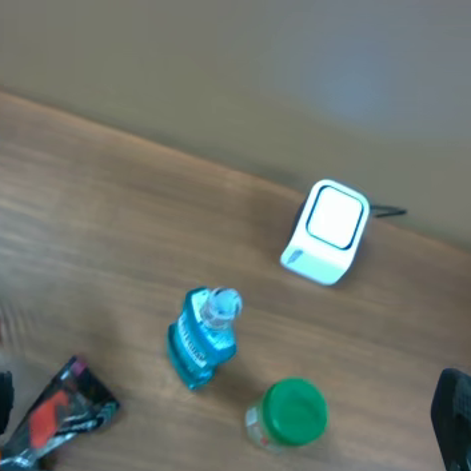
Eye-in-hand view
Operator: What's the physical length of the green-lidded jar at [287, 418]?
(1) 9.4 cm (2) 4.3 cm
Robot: 1
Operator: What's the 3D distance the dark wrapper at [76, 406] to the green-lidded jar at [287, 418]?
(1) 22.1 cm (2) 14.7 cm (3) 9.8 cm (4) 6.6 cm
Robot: 1
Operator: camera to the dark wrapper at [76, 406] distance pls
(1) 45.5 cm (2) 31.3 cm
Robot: 1
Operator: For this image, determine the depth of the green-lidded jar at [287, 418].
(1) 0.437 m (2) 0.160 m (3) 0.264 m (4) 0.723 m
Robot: 1
